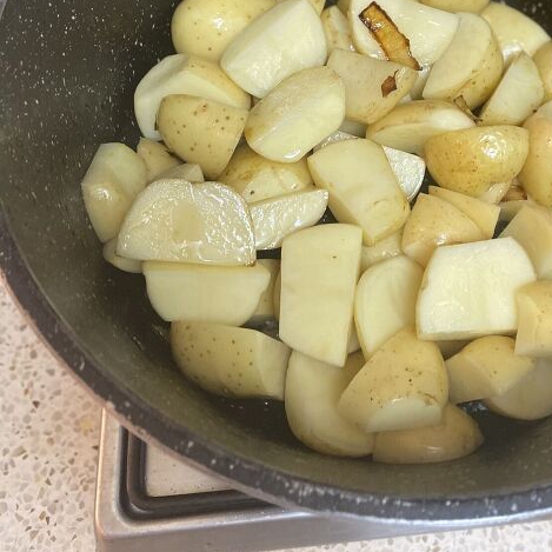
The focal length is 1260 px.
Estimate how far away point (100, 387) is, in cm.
35.7
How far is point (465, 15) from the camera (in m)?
0.514
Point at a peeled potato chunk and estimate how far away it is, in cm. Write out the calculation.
Pixel: (187, 225)
Opposite edges: (122, 223), (252, 227)
Span in the image = √((252 - 122)² + (227 - 223)²) = 130 px
True span ≈ 4.5 cm
Depth = focal length · true span / span in the image = 1260 · 4.5 / 130 = 43.6 cm
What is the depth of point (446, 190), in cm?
47.8
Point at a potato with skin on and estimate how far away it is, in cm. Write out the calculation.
Pixel: (319, 290)
Opposite edges: (314, 358), (325, 225)
Span in the image = √((325 - 314)² + (358 - 225)²) = 133 px
True span ≈ 4.7 cm
Depth = focal length · true span / span in the image = 1260 · 4.7 / 133 = 44.5 cm
